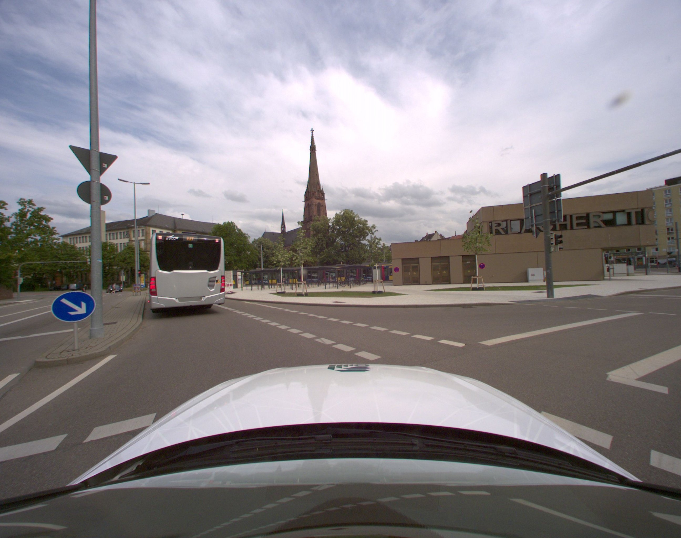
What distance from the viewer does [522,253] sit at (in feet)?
79.3

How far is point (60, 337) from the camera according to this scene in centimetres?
690

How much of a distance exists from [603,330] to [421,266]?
2130 centimetres

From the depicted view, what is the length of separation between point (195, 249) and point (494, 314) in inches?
427

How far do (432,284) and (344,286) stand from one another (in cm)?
1193

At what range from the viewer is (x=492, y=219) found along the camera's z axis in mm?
24906

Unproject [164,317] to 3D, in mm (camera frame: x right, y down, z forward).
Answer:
(-6985, 1894, 9826)

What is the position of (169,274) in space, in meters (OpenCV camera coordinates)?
(-6.36, 0.25, 9.20)

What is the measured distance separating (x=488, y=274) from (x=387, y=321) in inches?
855

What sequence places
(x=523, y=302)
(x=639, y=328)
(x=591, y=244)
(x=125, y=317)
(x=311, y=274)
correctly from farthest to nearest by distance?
(x=311, y=274)
(x=591, y=244)
(x=523, y=302)
(x=125, y=317)
(x=639, y=328)

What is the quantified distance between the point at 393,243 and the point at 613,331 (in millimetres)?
22436

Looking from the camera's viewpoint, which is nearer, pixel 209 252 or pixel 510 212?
pixel 209 252

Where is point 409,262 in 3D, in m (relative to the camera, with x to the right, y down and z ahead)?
(6.89, -0.56, 27.51)

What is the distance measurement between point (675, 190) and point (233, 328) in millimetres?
118148

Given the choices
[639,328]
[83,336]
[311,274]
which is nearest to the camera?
[639,328]

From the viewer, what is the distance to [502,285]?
2229cm

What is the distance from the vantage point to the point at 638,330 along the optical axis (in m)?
5.57

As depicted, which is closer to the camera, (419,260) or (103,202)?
(103,202)

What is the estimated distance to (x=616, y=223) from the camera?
2230 cm

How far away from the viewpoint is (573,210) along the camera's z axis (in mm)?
23018

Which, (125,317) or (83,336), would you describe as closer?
(83,336)

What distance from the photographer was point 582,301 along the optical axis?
36.5 feet

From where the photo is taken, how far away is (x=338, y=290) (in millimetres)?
27107
